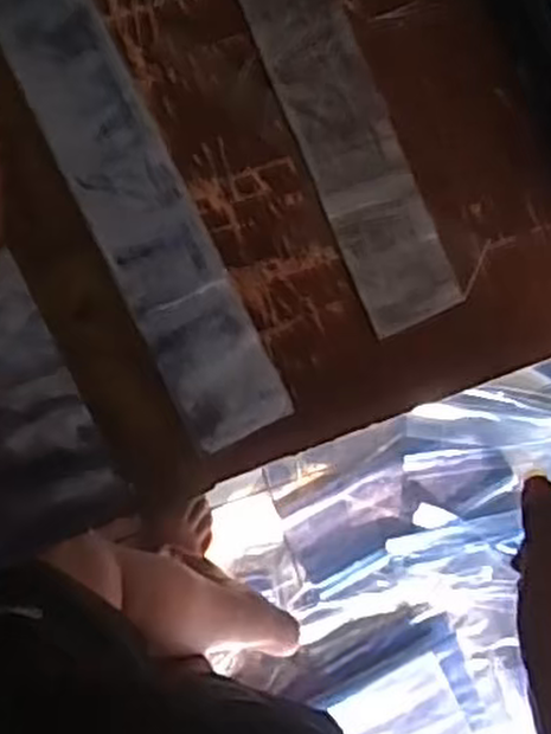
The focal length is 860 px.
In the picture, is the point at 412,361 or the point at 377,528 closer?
the point at 412,361

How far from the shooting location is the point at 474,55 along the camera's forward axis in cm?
55.4

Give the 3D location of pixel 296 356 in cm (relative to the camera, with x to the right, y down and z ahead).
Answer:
(1.3, -0.7, 55.1)

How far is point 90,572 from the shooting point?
867 millimetres

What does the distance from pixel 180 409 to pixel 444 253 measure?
7.68 inches

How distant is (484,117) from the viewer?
56.3cm

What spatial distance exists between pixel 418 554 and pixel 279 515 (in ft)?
0.791

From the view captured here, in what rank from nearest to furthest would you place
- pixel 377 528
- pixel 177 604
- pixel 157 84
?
1. pixel 157 84
2. pixel 177 604
3. pixel 377 528

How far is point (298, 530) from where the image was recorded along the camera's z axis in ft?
4.820

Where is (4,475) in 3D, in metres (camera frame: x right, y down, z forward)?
(-0.169, 0.067, 0.529)

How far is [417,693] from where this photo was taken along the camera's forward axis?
146.6 cm

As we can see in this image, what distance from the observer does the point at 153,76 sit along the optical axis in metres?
0.522

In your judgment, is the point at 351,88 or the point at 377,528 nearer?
the point at 351,88

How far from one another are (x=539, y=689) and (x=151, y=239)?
330 millimetres

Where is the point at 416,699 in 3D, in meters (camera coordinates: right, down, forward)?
(0.225, 0.536, 1.464)

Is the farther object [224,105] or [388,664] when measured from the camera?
[388,664]

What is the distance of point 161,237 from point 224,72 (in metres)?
0.113

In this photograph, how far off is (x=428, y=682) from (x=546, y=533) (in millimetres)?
1055

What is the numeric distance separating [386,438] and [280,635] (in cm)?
39.1

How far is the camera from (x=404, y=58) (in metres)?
0.569

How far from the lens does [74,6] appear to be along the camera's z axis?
506 millimetres

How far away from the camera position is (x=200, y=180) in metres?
0.532

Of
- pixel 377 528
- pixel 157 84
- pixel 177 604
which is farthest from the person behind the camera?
pixel 377 528
